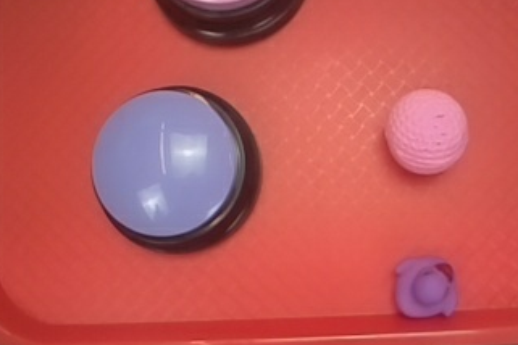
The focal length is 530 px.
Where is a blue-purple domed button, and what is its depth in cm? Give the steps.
Location: (171, 166)
Opposite edges: (170, 89), (170, 247)
Span in pixels = 247 − 89 = 158 px
Physical span ≈ 7.9 cm
Distance = focal length × physical span / span in pixels = 530 × 7.9 / 158 = 26.5 cm
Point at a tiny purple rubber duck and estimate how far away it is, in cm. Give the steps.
Location: (425, 286)
Opposite edges: (394, 287), (455, 287)
Span in pixels = 455 − 394 = 61 px
Physical span ≈ 3.2 cm
Distance = focal length × physical span / span in pixels = 530 × 3.2 / 61 = 27.8 cm
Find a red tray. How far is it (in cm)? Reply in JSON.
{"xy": [333, 320], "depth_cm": 28.3}
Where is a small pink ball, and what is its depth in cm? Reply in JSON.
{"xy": [428, 133], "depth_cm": 26.7}
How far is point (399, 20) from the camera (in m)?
0.295
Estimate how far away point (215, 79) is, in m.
0.292
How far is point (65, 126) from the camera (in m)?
0.291
